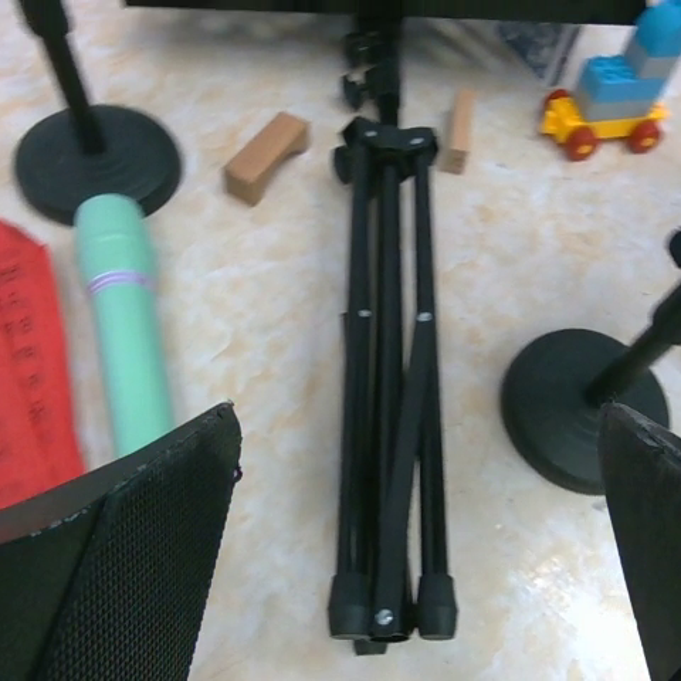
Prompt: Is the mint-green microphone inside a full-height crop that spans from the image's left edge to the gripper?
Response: yes

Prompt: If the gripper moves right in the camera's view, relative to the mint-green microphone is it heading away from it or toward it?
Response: away from it

